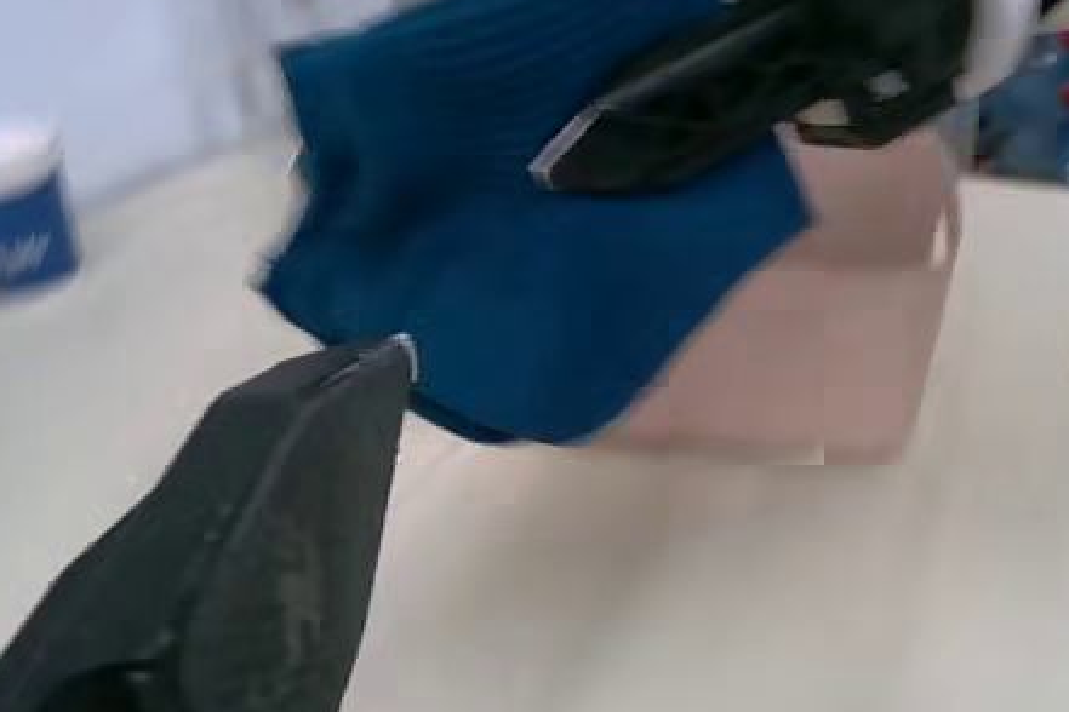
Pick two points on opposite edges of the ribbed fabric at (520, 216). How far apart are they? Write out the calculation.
Actual size: about 9.2 cm
Endpoints: (433, 4), (606, 423)
Size in pixels = sqrt((606 - 433)^2 + (423 - 4)^2) = 453 px
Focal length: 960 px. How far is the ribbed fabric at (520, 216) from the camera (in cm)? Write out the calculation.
Distance from the camera = focal length * actual size / size in pixels = 960 * 9.2 / 453 = 19.5 cm
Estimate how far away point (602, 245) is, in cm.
20.5
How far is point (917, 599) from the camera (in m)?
0.337
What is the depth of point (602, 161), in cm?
20.2
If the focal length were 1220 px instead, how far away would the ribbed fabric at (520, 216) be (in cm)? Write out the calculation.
Distance from the camera = focal length * actual size / size in pixels = 1220 * 9.2 / 453 = 24.8 cm
